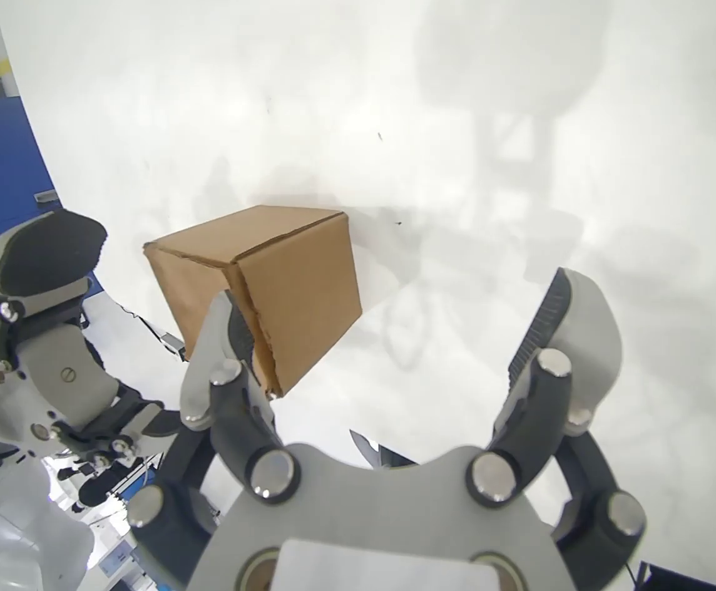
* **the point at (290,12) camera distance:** 136 mm
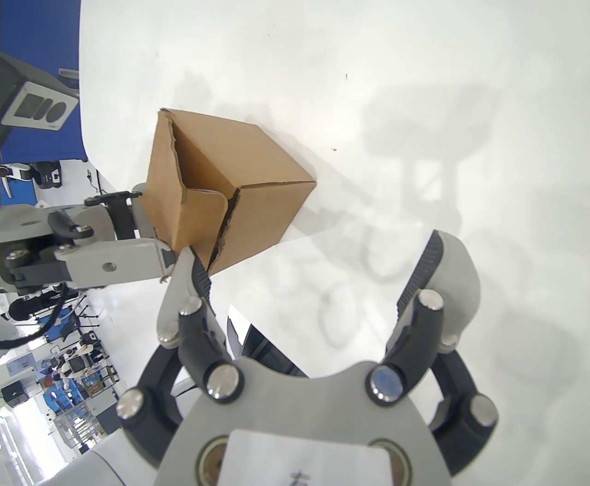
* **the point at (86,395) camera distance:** 3710 mm
